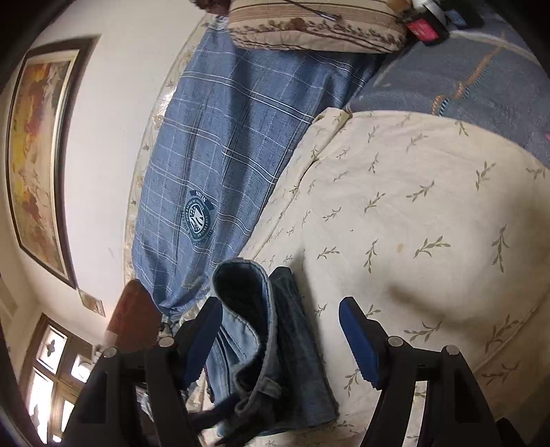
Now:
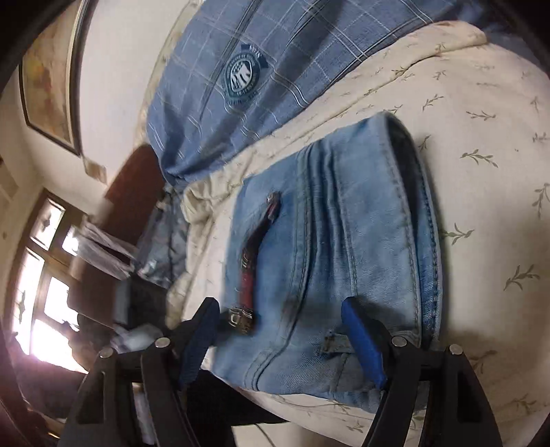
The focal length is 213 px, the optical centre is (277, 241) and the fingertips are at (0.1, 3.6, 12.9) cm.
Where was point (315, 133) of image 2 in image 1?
[257, 258]
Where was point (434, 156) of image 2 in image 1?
[307, 264]
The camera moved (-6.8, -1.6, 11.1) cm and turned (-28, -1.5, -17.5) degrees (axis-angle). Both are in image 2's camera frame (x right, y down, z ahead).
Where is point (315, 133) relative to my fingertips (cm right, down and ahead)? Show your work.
Same point in image 1: (257, 258)
Lens distortion: too large to triangulate
Depth by eye ≈ 29.5 cm
Right of the camera ≈ 5.8 cm
Down from the camera ≈ -16.8 cm
Offset = (right, down, depth) - fingertips = (5.8, -16.8, 29.5) - (0.1, 3.6, 12.9) = (5.7, -20.4, 16.6) cm
Is that point where the fingertips would close? no
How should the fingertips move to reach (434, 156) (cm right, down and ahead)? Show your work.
Same point in image 1: (307, 264)
Lens distortion: too large to triangulate
Depth by eye ≈ 11.8 cm
Right of the camera ≈ 11.8 cm
Down from the camera ≈ -6.4 cm
Offset = (right, down, depth) - fingertips = (11.8, -6.4, 11.8) - (0.1, 3.6, 12.9) = (11.7, -10.0, -1.1) cm
Is that point where the fingertips would close? no
